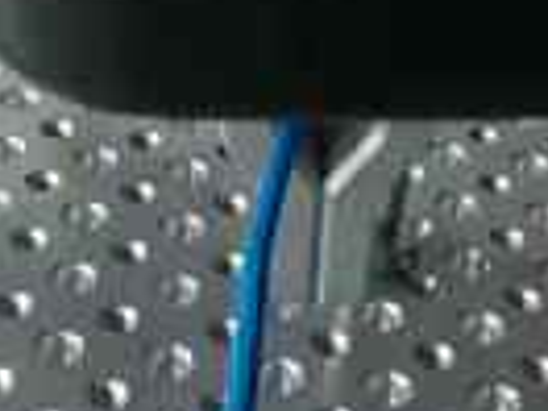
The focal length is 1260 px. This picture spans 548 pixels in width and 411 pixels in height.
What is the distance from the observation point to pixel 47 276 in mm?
241

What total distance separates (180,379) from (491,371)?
0.06 m

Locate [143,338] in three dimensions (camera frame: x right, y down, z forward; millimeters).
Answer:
(-24, 24, 230)

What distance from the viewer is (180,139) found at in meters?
0.28

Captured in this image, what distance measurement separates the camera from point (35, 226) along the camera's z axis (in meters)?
0.25

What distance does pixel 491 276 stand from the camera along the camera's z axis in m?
0.26

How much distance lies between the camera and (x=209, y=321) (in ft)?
0.78

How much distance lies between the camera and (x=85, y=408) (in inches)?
8.44

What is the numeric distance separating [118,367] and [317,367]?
0.04 metres

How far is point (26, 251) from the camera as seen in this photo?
250mm

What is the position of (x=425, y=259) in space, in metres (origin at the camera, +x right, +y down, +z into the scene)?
(0.031, 0.011, 0.262)

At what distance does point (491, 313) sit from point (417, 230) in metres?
0.03

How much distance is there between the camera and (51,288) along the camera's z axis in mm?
238

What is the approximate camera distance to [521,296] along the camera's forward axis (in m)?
0.26

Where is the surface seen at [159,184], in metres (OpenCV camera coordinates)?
(-0.024, -0.004, 0.269)
